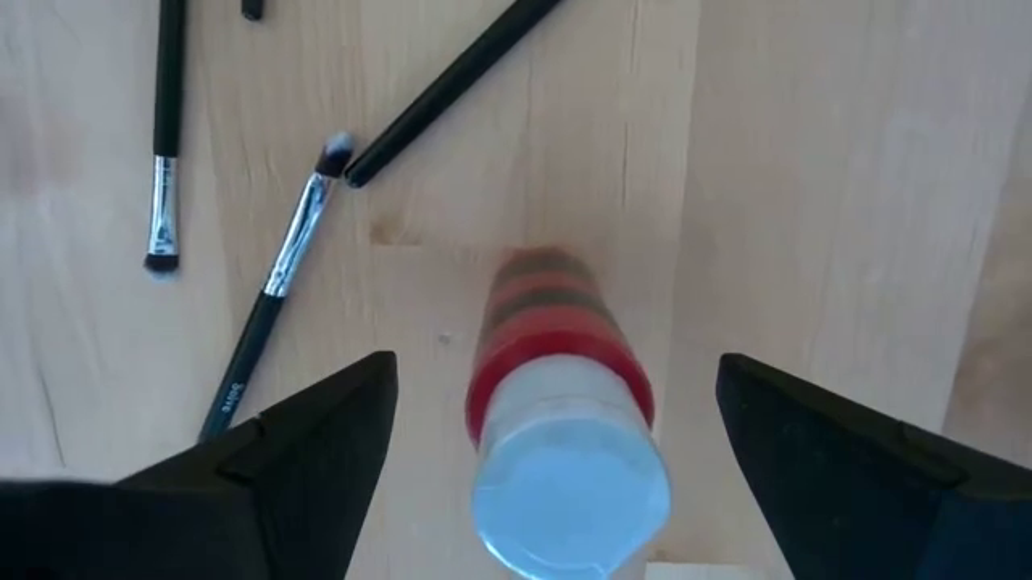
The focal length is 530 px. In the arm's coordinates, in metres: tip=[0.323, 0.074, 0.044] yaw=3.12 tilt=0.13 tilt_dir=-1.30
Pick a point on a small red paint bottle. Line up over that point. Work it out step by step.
Small red paint bottle: pixel (560, 345)
Where the gripper would land: (564, 375)
Offset right in the image ~ -0.002 m
Offset up in the image ~ 0.014 m
Image right, in the arm's axes = (cos(yaw), sin(yaw)) = (cos(3.12), sin(3.12)) = (-1.000, 0.022)
Image up, in the arm's axes = (-sin(yaw), cos(yaw)) = (-0.022, -1.000)
Move = offset right * image right + offset up * image up = -0.002 * (-1.000, 0.022) + 0.014 * (-0.022, -1.000) = (0.002, -0.014) m
Goal = tip + move = (0.323, 0.074) + (0.002, -0.014) = (0.325, 0.060) m
Distance to move = sqrt(0.002**2 + (-0.014)**2) = 0.014 m
Lined up before the move (within 0.02 m)? 0.014 < 0.02, so yes
